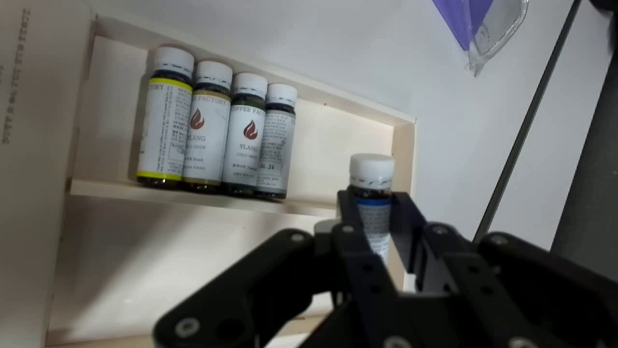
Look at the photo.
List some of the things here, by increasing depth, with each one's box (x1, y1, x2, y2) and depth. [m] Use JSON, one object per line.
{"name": "white wooden box", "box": [0, 0, 415, 347], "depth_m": 0.196}
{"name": "clear plastic package", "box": [433, 0, 528, 77], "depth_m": 0.418}

